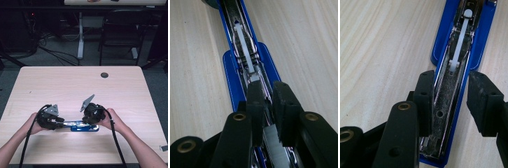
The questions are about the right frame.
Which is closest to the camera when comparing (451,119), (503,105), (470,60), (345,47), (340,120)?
(503,105)

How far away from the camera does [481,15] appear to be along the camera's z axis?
15.6 cm

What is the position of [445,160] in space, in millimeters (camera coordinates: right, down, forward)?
(14, 48, 94)

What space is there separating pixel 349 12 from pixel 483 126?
0.615 ft

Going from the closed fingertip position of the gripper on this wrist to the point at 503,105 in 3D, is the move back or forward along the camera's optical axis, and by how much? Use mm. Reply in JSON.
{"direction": "back", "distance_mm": 38}

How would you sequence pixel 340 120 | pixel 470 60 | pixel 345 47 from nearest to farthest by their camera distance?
pixel 470 60 < pixel 340 120 < pixel 345 47

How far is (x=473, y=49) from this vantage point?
12.3cm

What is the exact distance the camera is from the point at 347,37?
172mm

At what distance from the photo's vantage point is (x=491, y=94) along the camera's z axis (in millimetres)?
73

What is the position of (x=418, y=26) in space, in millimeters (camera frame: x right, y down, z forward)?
(-5, -65, 171)

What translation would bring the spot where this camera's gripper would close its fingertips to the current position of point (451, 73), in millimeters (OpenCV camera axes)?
(-3, -10, 2)

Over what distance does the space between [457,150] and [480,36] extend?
11.1cm

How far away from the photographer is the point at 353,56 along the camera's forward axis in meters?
0.164

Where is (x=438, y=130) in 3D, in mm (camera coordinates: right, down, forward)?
(9, 29, 95)

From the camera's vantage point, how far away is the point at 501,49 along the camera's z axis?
155 mm

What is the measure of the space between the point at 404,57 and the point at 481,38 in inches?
3.15

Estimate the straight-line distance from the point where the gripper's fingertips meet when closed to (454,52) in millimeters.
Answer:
31

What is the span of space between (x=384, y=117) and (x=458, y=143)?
70 mm

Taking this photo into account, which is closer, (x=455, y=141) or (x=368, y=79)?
(x=455, y=141)

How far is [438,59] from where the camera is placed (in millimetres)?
145

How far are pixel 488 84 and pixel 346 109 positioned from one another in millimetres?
126

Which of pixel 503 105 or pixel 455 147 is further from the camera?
pixel 455 147

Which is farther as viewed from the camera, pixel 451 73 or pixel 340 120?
pixel 340 120

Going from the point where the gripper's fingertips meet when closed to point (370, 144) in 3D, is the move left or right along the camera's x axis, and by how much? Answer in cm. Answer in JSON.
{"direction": "left", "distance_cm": 4.5}

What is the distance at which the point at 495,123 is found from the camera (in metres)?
0.076

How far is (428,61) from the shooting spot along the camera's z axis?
0.512 ft

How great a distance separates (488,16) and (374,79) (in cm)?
13.6
